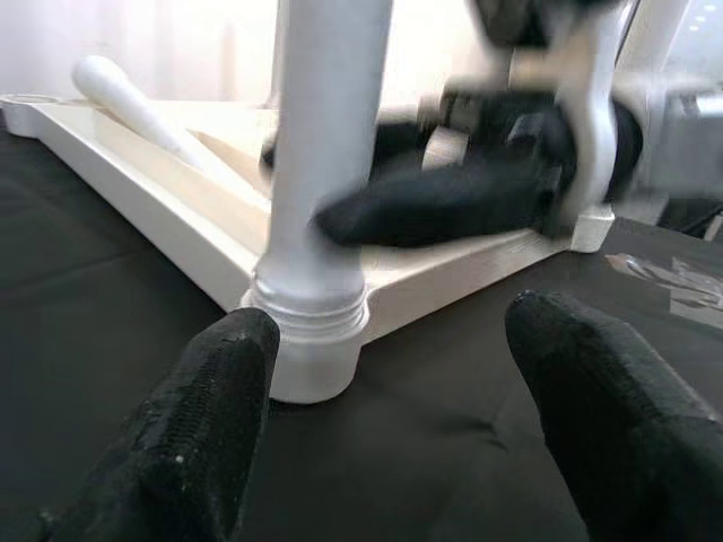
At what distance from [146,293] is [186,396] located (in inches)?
8.90

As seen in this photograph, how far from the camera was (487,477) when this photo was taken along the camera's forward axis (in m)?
0.19

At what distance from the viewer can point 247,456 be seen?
0.264 ft

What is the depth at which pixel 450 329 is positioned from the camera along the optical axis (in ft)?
0.95

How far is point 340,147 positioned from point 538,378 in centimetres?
9.9

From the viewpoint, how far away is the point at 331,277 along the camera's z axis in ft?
0.57

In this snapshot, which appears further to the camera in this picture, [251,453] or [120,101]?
[120,101]

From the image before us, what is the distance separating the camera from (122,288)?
27.0 cm

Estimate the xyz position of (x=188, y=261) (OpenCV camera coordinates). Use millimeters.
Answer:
(-102, -5, 269)

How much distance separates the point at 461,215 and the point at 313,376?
0.313 feet

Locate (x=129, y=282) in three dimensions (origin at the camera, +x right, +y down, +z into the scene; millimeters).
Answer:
(-139, 8, 275)

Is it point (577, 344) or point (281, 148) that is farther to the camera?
point (281, 148)

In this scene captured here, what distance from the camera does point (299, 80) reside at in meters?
0.15

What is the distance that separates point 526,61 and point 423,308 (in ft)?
0.49

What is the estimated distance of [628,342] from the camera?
0.07 meters

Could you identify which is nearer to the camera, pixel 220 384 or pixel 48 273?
pixel 220 384

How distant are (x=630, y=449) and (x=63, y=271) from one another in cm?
30.6

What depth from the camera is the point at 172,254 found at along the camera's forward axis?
0.29m

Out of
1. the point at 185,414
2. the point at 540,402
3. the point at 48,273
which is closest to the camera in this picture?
the point at 185,414

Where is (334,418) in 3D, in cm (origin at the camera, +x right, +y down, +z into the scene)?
(-1.3, 6.7, 20.9)

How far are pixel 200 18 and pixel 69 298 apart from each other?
0.68 meters

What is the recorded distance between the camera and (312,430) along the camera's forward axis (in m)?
0.20

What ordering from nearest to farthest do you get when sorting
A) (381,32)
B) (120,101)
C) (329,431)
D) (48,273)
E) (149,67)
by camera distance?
1. (381,32)
2. (329,431)
3. (48,273)
4. (120,101)
5. (149,67)
